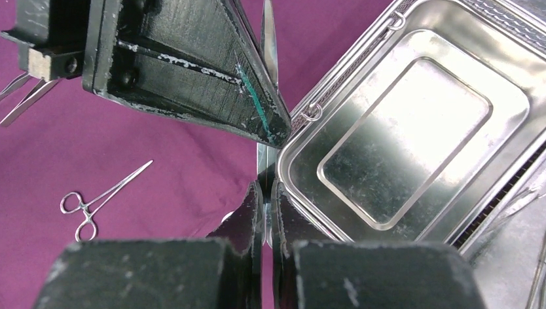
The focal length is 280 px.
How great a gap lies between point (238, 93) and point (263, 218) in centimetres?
5.9

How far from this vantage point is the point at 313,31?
328 millimetres

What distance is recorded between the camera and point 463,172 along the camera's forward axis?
27.6cm

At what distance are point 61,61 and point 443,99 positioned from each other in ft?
1.038

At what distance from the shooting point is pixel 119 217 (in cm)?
32.5

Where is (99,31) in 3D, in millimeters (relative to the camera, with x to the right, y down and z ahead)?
(-62, -44, 101)

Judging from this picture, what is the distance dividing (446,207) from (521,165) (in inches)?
2.72

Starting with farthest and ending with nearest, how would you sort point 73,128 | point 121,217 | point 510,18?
point 73,128, point 121,217, point 510,18

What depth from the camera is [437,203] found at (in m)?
0.275

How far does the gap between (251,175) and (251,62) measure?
20.2cm

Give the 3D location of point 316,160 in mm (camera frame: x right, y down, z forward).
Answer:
(46, 6, 298)

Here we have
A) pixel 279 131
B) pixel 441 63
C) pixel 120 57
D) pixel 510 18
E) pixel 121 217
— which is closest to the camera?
pixel 120 57

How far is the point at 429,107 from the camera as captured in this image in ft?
0.955

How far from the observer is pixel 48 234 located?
33.4 cm

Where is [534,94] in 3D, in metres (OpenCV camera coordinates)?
(0.248, -0.057, 0.268)

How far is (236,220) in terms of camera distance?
93 millimetres

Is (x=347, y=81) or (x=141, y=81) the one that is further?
(x=347, y=81)

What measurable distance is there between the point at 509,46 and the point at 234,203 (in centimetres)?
30.3

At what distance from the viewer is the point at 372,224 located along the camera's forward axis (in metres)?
0.281

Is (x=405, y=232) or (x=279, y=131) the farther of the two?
(x=405, y=232)

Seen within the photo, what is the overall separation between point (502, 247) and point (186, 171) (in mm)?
325

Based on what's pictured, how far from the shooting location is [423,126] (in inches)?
11.36
